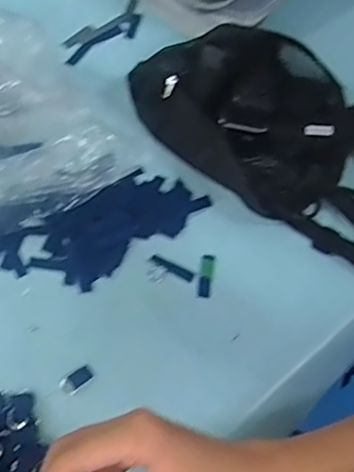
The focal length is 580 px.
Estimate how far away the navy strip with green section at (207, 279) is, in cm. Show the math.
Opposite edges: (209, 254), (202, 298)
Physical span ≈ 4.4 cm
Span in the image = √((209 − 202)² + (298 − 254)²) = 45 px
Depth = focal length × physical span ÷ span in the image = 580 × 4.4 ÷ 45 = 56.7 cm
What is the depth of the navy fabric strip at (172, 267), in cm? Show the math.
Opposite edges: (150, 258), (194, 279)
Physical span ≈ 4.8 cm
Span in the image = √((194 − 150)² + (279 − 258)²) = 49 px
Depth = focal length × physical span ÷ span in the image = 580 × 4.8 ÷ 49 = 56.8 cm
